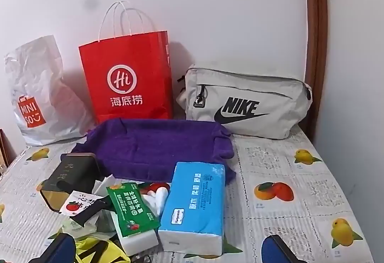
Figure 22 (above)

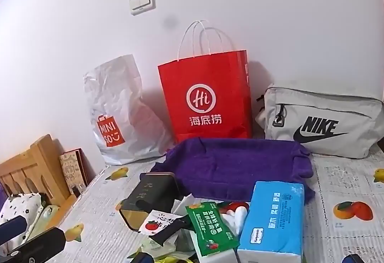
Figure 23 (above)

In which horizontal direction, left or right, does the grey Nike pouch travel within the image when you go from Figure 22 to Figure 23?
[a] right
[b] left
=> [a] right
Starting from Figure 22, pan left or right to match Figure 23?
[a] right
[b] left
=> [b] left
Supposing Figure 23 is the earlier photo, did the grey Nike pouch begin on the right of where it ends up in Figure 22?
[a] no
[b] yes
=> [b] yes
